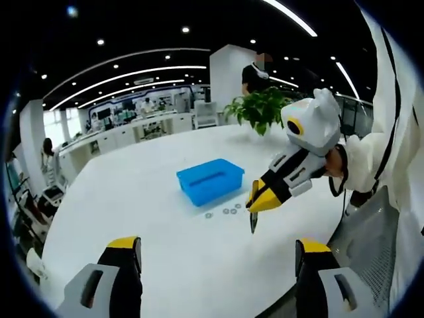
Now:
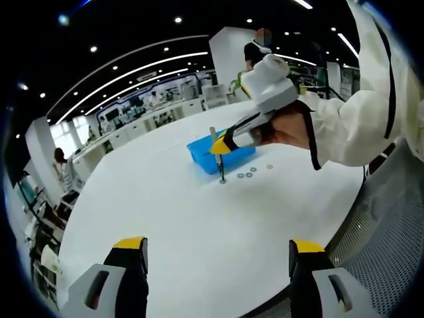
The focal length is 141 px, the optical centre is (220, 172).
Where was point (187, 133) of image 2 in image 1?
[176, 154]
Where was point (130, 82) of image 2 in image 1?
[127, 84]
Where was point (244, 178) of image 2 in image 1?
[228, 214]
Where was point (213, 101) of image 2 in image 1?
[203, 118]
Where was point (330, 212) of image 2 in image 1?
hidden
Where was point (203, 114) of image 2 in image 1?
[193, 134]
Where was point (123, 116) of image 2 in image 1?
[114, 117]
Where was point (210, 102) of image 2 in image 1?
[200, 119]
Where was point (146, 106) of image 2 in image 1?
[138, 112]
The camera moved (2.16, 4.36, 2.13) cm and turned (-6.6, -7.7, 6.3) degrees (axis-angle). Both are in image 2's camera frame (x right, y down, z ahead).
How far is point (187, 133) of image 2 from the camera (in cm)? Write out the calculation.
In image 1: (176, 154)
Lens distortion: small
Without the rotation = (176, 154) rotated by (6.6, 7.7, -6.3) degrees = (193, 142)
Parallax in y = 142 - 133 = 9 px, too small to triangulate
Estimated depth ≈ 66.2 cm
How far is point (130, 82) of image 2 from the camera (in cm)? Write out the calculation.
In image 1: (127, 84)
Lens distortion: too large to triangulate
Estimated depth ≈ 373.1 cm
